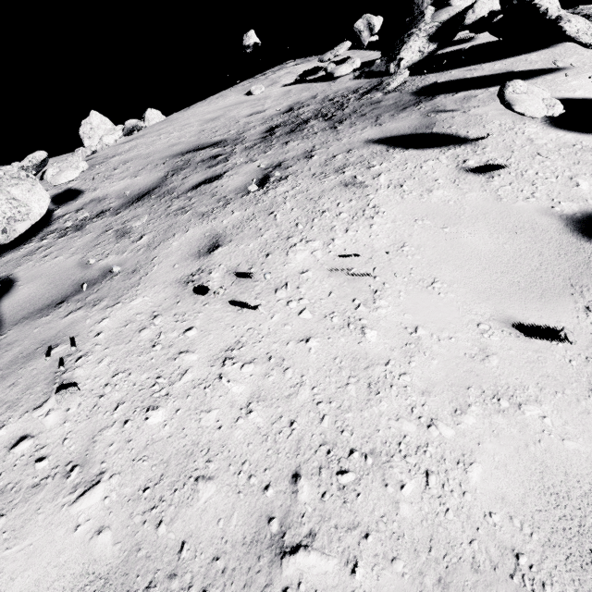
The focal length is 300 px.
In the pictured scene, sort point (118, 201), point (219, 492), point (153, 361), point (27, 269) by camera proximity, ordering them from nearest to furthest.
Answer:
point (219, 492) < point (153, 361) < point (27, 269) < point (118, 201)

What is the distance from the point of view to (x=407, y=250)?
2234 millimetres

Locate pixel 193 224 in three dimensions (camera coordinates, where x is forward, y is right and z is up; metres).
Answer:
(3.10, -1.07, 0.75)

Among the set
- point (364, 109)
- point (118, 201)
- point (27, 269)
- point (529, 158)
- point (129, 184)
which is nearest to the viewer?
point (529, 158)

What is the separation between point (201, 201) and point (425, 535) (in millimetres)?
3634

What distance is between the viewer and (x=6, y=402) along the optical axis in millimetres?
1691

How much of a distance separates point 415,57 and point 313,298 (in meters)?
7.37

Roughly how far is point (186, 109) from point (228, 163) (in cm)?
797

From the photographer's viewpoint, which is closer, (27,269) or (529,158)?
(529,158)

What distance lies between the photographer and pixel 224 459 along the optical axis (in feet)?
4.27

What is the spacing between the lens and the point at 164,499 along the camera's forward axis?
1208mm

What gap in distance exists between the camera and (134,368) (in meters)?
1.74

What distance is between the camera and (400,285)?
2.03 meters

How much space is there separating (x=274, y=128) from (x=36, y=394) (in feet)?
18.7

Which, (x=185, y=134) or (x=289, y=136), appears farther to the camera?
(x=185, y=134)

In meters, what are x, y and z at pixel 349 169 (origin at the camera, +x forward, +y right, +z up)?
(3.28, 0.59, 1.40)

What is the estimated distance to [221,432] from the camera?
4.58ft

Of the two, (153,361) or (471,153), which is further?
(471,153)

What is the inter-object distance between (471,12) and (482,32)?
7.92ft

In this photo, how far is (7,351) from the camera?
83.8 inches

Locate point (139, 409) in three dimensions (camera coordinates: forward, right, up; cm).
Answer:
(153, -81, -59)

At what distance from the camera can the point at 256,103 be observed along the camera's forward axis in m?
8.34

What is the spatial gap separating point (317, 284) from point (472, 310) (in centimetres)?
99
